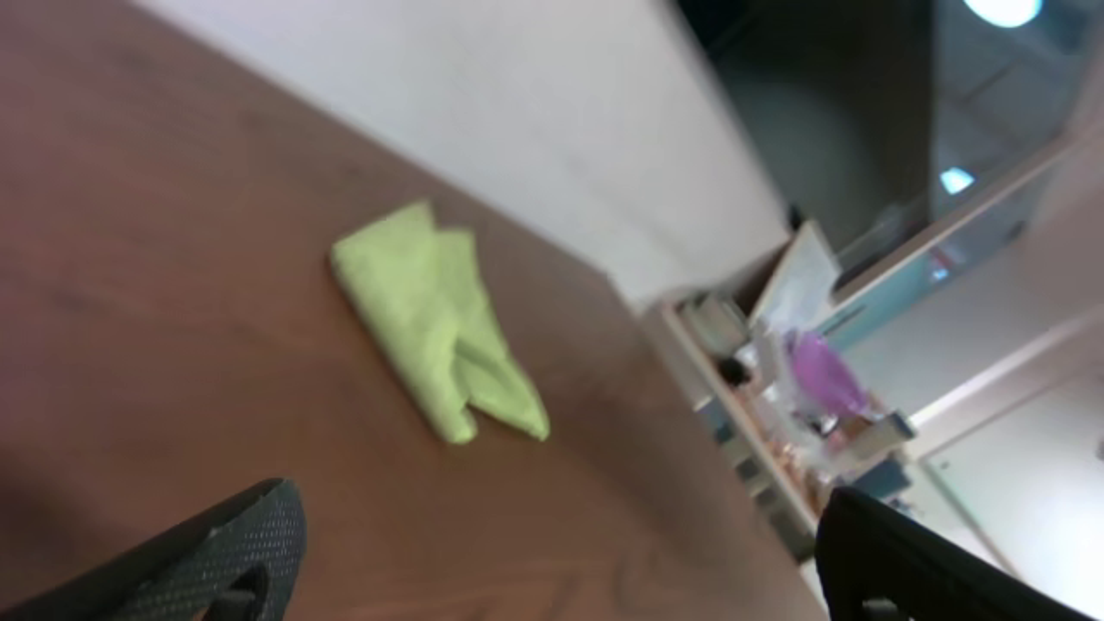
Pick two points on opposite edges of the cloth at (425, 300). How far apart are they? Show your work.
Physical size ≈ 18.8 cm
Edges: (384, 217), (480, 409)
Apparent size = √((480 − 384)² + (409 − 217)²) = 215 px
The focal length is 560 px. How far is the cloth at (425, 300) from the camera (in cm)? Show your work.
Distance = focal length × physical size ÷ apparent size = 560 × 18.8 ÷ 215 = 49.0 cm
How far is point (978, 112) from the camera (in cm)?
153.5
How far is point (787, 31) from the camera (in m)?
0.924
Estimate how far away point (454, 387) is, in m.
0.431
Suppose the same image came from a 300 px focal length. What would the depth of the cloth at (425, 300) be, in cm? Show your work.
Distance = focal length × physical size ÷ apparent size = 300 × 18.8 ÷ 215 = 26.2 cm
